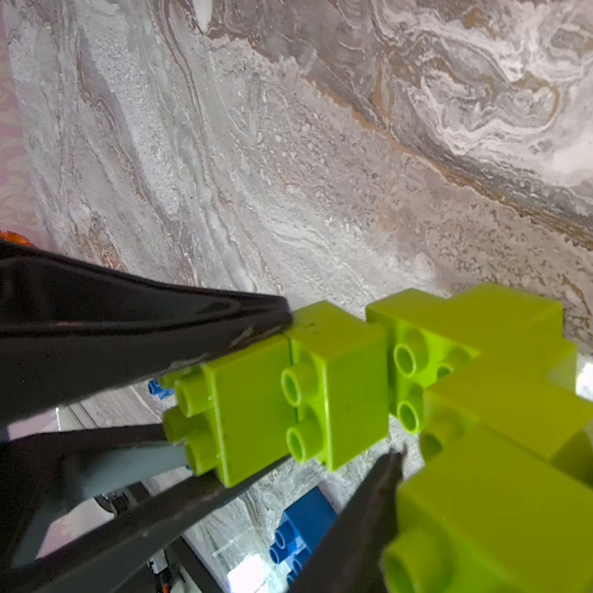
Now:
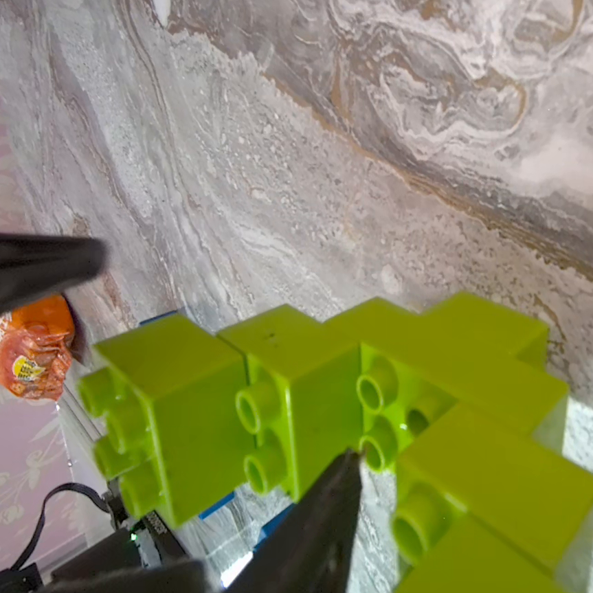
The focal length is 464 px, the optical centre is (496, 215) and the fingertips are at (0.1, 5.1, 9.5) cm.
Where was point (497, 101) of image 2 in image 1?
[533, 101]
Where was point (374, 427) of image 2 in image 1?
[409, 393]
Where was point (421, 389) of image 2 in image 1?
[450, 352]
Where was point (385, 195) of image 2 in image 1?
[421, 187]
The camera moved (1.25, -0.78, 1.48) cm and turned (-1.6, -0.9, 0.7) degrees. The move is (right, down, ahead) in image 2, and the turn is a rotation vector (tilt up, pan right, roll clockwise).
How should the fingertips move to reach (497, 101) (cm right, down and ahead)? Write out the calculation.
Same point in image 1: (533, 101)
Lens distortion: small
Corrected for the turn = (533, 101) rotated by (1.6, 0.9, -0.7) degrees = (539, 87)
Shift in x = 539 - 497 = 42 px
Pixels from centre = 539 - 496 = 43 px
Depth = (focal length · move right - pixels from centre · move ahead) / shift = (464 · 1.25 - 43 · 1.48) / 42 = (580 - 63.64) / 42 = 516.36 / 42 = 12.3 cm
Right of the camera ≈ 0.0 cm
Down from the camera ≈ -2.8 cm
From the fingertips = (right, down, depth) - fingertips = (0.0, -2.8, 12.3) - (0.1, 5.1, 9.5) = (-0.1, -7.9, 2.8) cm
Between the fingers? no
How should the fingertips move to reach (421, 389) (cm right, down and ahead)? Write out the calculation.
Same point in image 1: (450, 352)
Lens distortion: small
Corrected for the turn = (450, 352) rotated by (1.6, 0.9, -0.7) degrees = (459, 338)
Shift in y = 338 - 389 = -51 px
Pixels from centre = 338 - 215 = 123 px
Depth = (focal length · move down - pixels from centre · move ahead) / shift = (464 · (-0.78) - 123 · 1.48) / (-51) = (-361.92 - 182.04) / (-51) = -543.96 / (-51) = 10.7 cm
Right of the camera ≈ -1.7 cm
Down from the camera ≈ 3.8 cm
From the fingertips = (right, down, depth) - fingertips = (-1.7, 3.8, 10.7) - (0.1, 5.1, 9.5) = (-1.8, -1.3, 1.2) cm
Between the fingers? no
